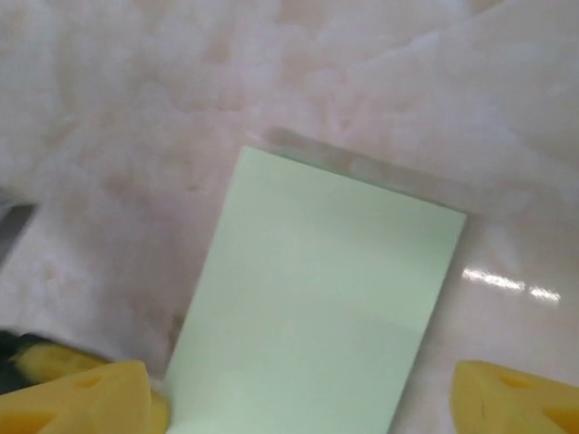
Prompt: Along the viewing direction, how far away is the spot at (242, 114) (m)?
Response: roughly 0.212 metres

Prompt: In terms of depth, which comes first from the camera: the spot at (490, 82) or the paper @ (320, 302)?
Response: the spot at (490, 82)

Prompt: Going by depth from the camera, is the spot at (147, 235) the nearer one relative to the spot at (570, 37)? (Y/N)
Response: N

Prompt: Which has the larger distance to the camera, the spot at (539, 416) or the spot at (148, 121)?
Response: the spot at (148, 121)

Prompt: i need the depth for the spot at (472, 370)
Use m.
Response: roughly 0.083 metres

